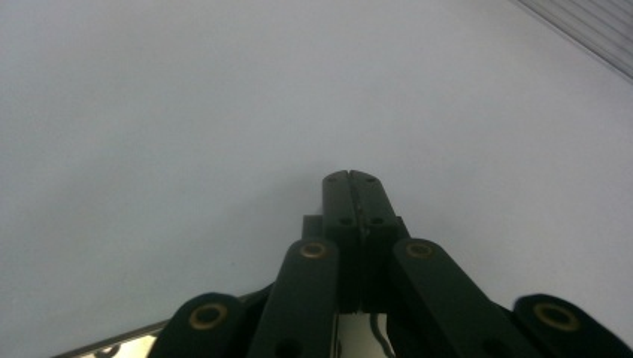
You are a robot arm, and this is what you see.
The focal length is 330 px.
Between the surface at (36, 333) and the surface at (547, 142), the lens is nearest to the surface at (36, 333).
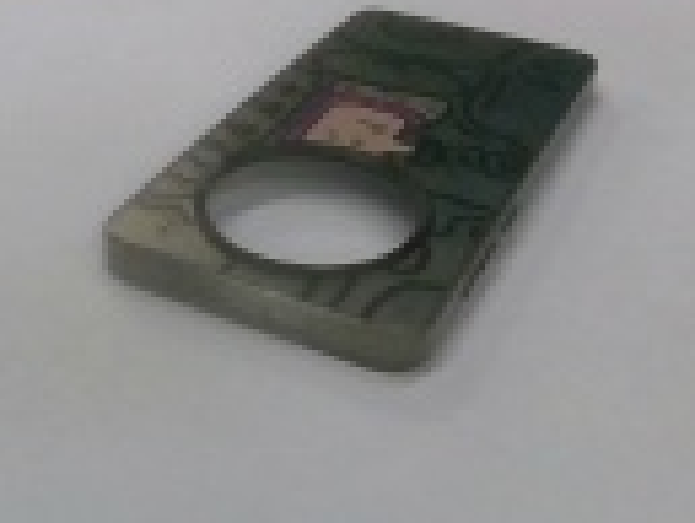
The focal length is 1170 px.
Between the surface at (293, 342) and the surface at (88, 460), the lens is nearest to the surface at (88, 460).
